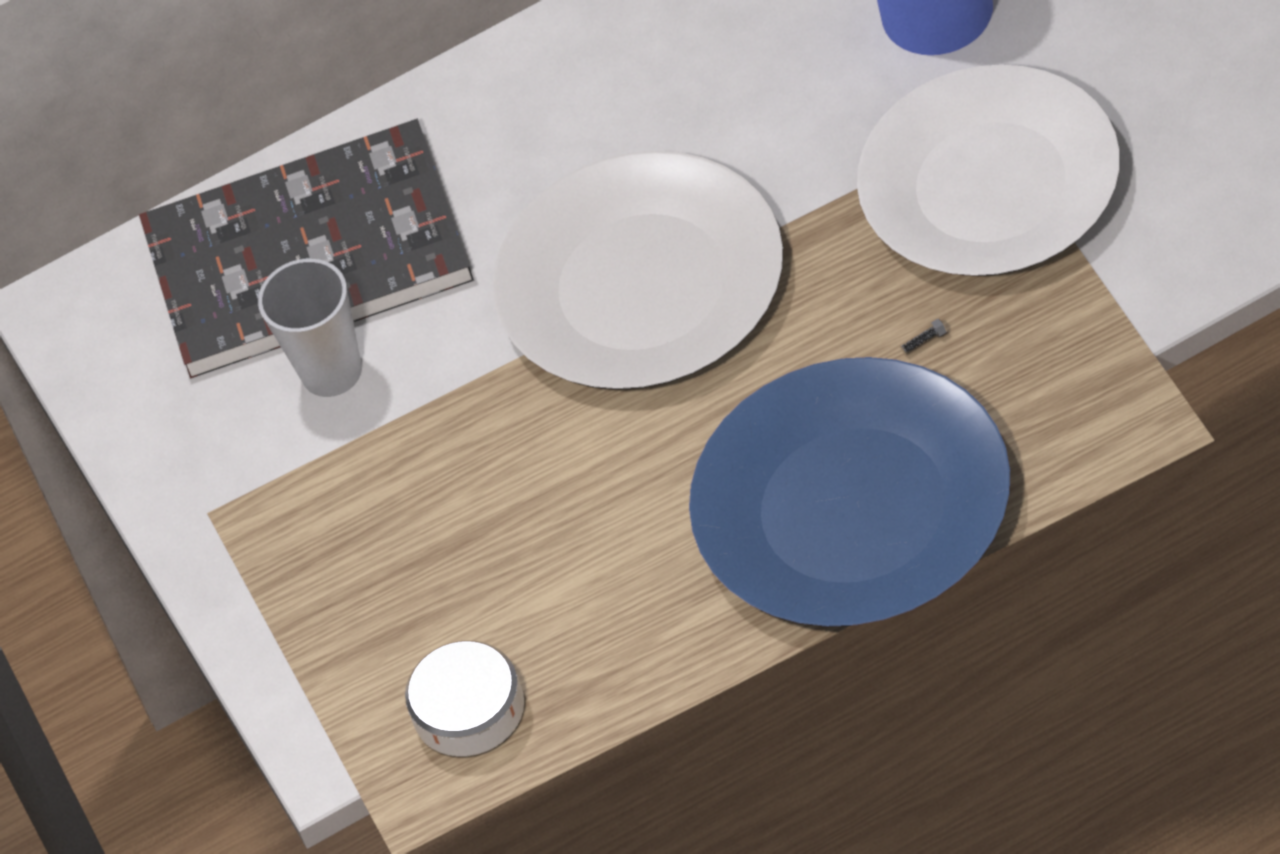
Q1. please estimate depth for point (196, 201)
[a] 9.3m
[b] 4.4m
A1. b

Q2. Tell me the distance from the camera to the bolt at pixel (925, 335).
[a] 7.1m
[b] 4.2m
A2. b

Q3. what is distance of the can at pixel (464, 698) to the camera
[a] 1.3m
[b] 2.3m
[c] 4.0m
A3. c

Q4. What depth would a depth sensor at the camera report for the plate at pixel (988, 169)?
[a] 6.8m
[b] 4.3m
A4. b

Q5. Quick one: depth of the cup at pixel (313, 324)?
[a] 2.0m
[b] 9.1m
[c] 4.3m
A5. c

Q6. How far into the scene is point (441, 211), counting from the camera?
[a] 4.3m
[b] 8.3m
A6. a

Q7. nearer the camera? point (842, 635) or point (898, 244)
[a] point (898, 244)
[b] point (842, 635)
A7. a

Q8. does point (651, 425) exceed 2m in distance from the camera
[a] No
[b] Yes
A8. b

